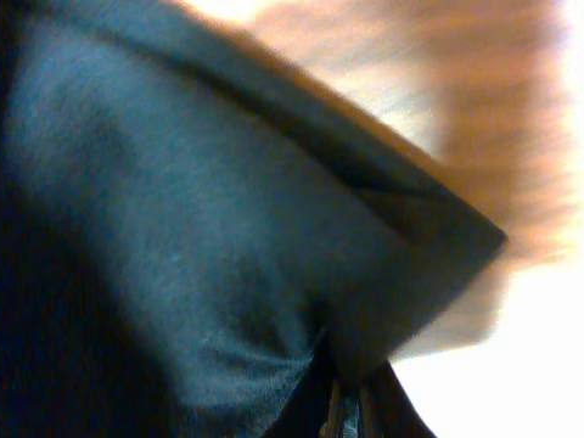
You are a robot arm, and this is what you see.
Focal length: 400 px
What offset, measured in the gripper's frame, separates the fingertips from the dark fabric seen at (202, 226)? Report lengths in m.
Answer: Left by 0.033m; up by 0.032m; forward by 0.007m.
